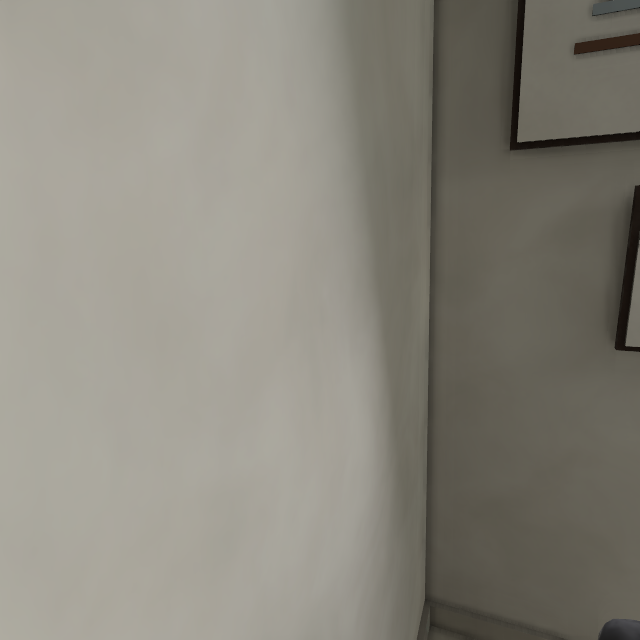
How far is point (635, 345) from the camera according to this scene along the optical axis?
1.253 m

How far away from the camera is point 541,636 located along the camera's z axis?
65.51 inches

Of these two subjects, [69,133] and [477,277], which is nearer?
[69,133]

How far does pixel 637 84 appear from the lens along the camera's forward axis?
1.108 metres

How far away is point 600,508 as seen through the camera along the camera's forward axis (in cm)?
148.3

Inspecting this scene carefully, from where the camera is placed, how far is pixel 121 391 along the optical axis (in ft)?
0.966

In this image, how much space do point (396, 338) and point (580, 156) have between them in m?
0.772

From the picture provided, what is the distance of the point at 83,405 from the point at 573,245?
1406 mm

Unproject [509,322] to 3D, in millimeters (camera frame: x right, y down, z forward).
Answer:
(613, 8, 1443)

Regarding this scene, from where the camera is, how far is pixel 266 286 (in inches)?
18.42

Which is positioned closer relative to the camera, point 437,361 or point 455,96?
point 455,96

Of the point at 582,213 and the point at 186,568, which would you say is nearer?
the point at 186,568

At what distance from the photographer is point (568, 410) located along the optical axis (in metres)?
1.443

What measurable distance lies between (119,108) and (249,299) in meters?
0.202

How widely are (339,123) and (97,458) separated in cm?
54.3

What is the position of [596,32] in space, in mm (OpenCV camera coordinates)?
(690, -718, 1112)

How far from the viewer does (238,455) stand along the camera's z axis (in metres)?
0.434

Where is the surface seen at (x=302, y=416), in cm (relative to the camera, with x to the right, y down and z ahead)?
(-2.3, 12.4, 57.3)

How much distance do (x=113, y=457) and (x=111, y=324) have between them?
8.7cm

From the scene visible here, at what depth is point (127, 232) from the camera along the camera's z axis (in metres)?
0.292

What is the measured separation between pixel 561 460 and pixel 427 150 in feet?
3.618

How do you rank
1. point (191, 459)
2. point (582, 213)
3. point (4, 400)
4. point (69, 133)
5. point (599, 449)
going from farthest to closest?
point (599, 449) > point (582, 213) > point (191, 459) > point (69, 133) > point (4, 400)

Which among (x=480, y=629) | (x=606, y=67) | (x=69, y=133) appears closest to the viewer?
(x=69, y=133)
